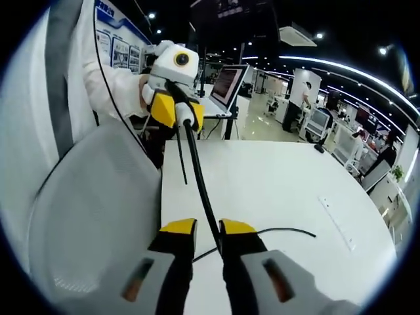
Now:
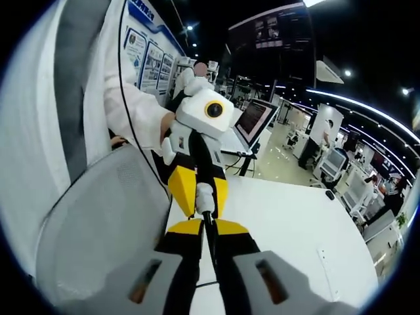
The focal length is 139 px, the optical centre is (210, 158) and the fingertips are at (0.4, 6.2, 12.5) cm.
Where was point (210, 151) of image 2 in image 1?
[185, 92]
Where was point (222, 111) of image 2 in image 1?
[189, 59]
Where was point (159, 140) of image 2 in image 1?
[139, 101]
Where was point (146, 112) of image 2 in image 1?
[124, 80]
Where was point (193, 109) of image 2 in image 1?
[164, 62]
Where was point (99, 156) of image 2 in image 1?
[85, 133]
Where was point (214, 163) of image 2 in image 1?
[189, 96]
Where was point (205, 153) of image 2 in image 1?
[180, 92]
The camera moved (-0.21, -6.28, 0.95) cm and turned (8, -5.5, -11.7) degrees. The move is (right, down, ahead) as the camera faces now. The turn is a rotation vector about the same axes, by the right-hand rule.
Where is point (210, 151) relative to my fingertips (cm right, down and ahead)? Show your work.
Same point in image 1: (185, 92)
Lens distortion: too large to triangulate
Depth by eye ≈ 17.8 cm
Right of the camera = (x − centre x) × depth ÷ focal length = (210 − 210) × 17.8 ÷ 139 = 0.0 cm
Down from the camera = (y − centre y) × depth ÷ focal length = (151 − 158) × 17.8 ÷ 139 = -0.9 cm
Offset = (right, down, depth) − fingertips = (0.0, -0.9, 17.8) − (0.4, 6.2, 12.5) = (-0.4, -7.1, 5.3) cm
Between the fingers? no
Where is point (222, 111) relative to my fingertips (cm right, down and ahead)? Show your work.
Same point in image 1: (189, 59)
Lens distortion: too large to triangulate
Depth by eye ≈ 19.0 cm
Right of the camera ≈ 1.8 cm
Down from the camera ≈ -6.8 cm
Offset = (right, down, depth) − fingertips = (1.8, -6.8, 19.0) − (0.4, 6.2, 12.5) = (1.4, -13.0, 6.5) cm
Between the fingers? no
